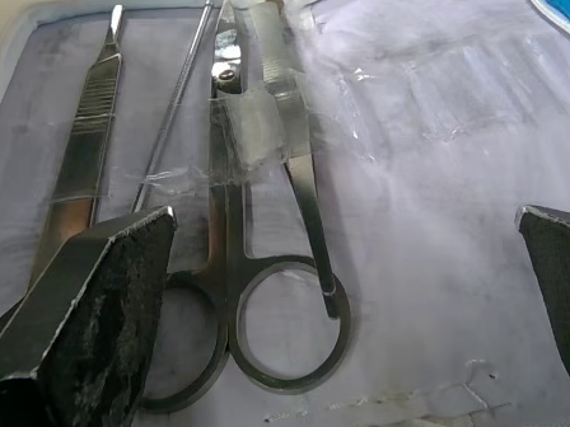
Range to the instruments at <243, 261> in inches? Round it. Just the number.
4

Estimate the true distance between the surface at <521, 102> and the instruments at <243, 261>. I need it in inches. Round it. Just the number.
3

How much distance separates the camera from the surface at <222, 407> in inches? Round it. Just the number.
3

